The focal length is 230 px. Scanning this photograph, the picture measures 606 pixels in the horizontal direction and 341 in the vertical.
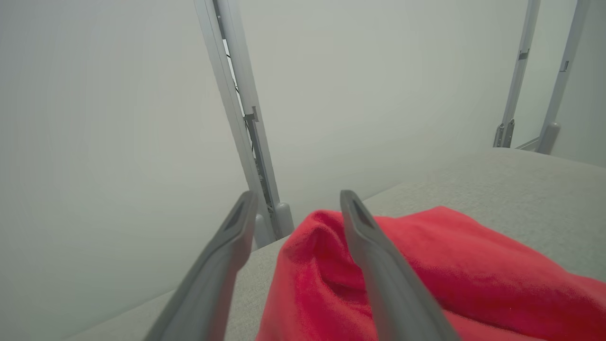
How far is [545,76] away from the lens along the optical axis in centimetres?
86.8

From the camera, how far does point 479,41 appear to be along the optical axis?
0.700m

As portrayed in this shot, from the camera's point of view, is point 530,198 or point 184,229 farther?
point 184,229

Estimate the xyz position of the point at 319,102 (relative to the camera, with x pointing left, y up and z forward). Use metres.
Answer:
(-0.042, 0.195, 0.571)

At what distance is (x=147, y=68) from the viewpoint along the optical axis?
15.76 inches

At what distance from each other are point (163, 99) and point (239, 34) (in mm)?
192

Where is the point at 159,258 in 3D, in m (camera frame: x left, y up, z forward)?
(0.338, -0.182, 0.541)

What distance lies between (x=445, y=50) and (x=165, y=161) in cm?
80.1

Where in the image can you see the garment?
(474, 265)

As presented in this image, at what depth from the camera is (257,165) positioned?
1.898 ft

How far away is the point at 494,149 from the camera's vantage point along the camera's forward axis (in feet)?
1.593

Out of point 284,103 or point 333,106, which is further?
point 333,106

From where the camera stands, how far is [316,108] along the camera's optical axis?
1.886 feet

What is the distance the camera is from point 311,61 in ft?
1.718

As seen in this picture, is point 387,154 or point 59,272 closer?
point 59,272

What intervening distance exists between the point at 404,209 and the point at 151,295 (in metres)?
0.620

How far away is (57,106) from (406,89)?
2.545ft

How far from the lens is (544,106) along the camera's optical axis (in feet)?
3.092
